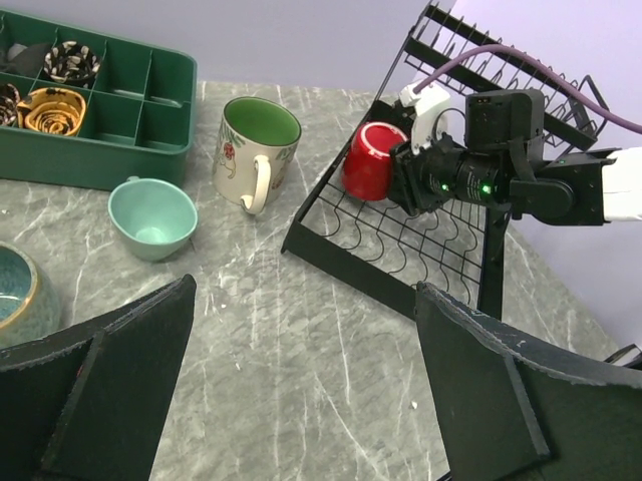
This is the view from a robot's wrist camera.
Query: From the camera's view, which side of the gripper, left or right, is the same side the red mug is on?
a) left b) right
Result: b)
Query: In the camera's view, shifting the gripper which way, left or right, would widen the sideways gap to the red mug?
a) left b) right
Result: a)
